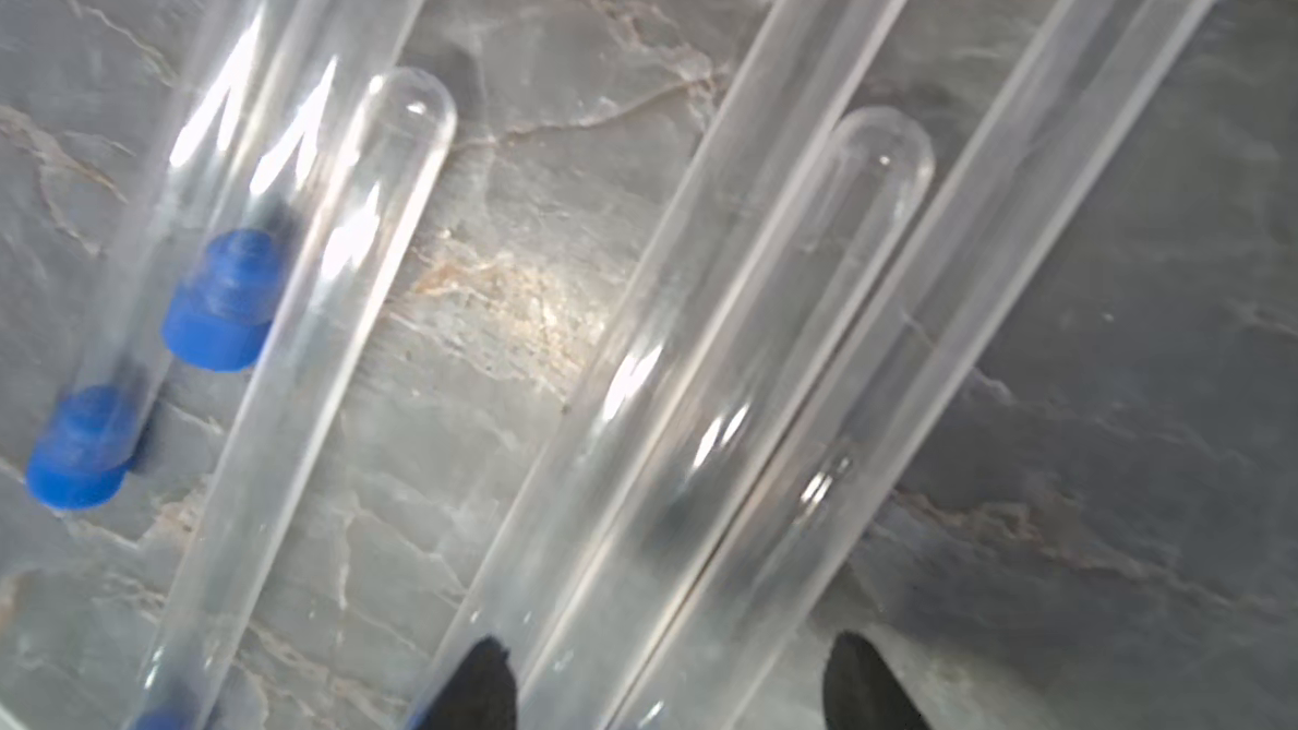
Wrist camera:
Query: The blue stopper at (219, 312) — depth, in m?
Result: About 0.120 meters
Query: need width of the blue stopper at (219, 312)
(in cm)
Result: About 1.5 centimeters
